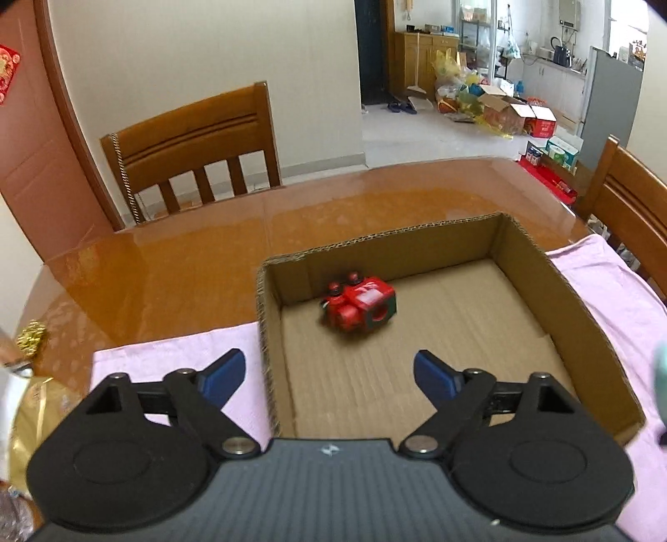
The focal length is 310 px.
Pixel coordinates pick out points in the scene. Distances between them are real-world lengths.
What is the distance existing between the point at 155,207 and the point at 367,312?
2014 millimetres

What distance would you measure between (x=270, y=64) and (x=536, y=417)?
1885 millimetres

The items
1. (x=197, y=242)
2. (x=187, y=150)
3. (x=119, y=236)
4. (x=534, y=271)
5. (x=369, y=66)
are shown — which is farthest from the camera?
(x=369, y=66)

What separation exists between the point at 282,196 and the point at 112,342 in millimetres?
313

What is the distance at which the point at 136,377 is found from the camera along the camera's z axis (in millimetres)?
260

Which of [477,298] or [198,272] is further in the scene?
[198,272]

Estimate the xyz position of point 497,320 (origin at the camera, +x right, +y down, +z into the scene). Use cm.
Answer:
(15.7, 3.9, 26.1)

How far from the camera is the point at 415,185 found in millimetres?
451

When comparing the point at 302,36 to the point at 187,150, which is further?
the point at 302,36

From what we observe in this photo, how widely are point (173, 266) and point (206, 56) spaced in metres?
1.582

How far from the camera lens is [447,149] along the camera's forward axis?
2181 millimetres

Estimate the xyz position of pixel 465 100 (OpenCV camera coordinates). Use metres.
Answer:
(1.430, -1.883, 2.647)

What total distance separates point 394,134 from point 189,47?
178.0 cm

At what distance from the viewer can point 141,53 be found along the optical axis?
1.125 metres

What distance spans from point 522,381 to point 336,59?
1.873m

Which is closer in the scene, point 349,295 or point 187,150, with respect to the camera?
point 349,295

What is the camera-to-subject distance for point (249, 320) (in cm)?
30.3

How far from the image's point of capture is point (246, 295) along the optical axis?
32.6 cm

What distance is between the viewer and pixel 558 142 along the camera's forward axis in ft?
4.332

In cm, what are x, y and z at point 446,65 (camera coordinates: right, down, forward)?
(129.5, -238.3, 267.7)

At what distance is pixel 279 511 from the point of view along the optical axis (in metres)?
0.040

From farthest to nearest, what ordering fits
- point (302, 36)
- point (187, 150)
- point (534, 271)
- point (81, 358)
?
point (302, 36) → point (187, 150) → point (81, 358) → point (534, 271)

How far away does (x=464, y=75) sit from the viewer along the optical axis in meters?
2.715
